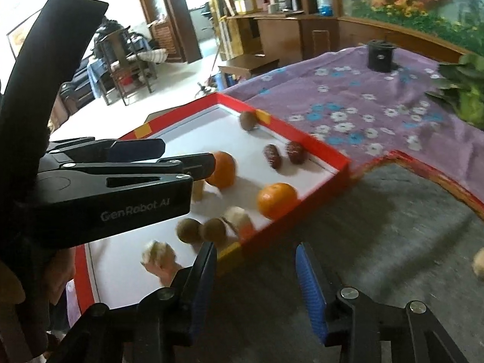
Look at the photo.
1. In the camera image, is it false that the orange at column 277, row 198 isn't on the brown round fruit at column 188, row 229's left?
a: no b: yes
a
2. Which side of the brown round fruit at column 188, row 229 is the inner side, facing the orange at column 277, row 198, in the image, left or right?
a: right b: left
a
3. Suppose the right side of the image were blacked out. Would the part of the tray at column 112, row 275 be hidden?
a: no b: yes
a
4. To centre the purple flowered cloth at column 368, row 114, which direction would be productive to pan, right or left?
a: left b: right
b
